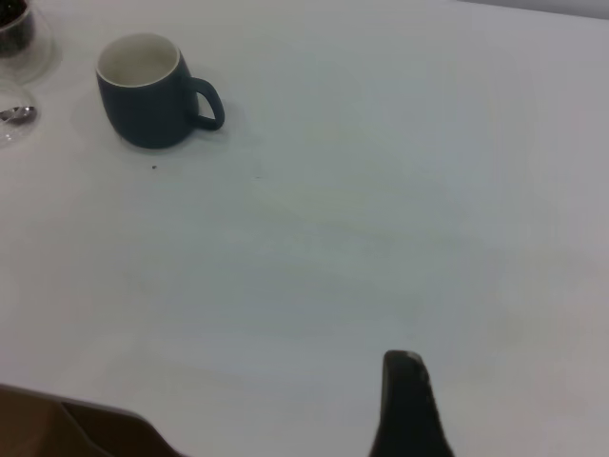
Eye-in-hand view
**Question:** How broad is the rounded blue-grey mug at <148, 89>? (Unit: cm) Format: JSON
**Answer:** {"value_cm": 8.8}

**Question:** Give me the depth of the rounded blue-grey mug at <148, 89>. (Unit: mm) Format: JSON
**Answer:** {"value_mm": 537}

